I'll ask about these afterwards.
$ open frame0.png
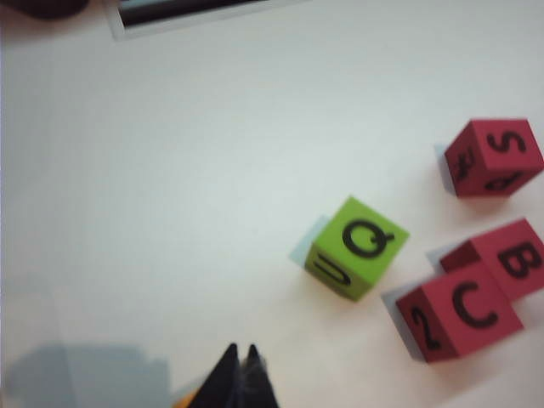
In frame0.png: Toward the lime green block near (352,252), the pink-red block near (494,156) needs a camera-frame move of 12.1 cm left, 7.2 cm down and 4.5 cm back.
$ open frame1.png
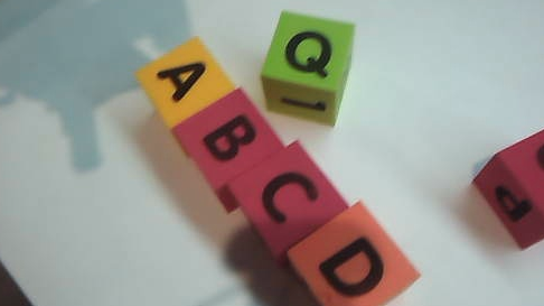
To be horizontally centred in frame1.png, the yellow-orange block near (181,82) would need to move right.
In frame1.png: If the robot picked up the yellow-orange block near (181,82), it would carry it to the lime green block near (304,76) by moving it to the right in the frame.
